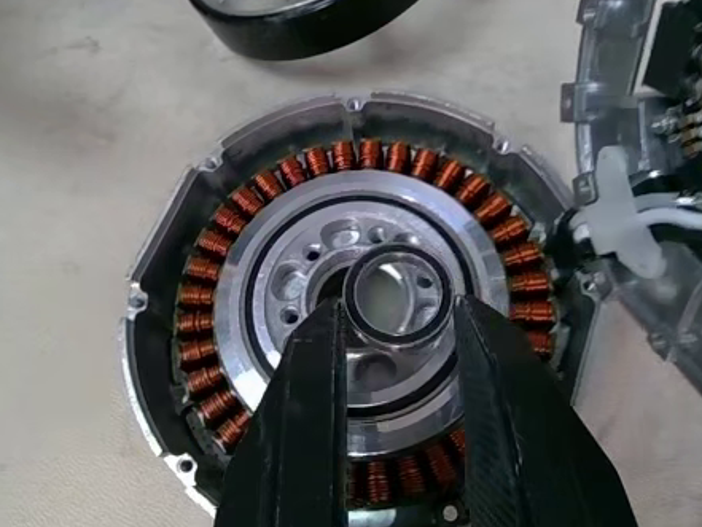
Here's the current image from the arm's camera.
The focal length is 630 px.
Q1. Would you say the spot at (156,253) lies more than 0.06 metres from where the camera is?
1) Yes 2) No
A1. 1

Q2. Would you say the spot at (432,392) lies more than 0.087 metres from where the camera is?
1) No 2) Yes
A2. 2

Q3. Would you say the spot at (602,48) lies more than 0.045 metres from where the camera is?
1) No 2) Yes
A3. 2

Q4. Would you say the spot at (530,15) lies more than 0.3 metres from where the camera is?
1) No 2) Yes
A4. 1

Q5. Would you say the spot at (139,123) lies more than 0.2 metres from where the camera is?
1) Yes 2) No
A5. 2

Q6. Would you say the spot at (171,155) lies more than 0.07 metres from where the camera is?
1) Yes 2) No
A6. 1

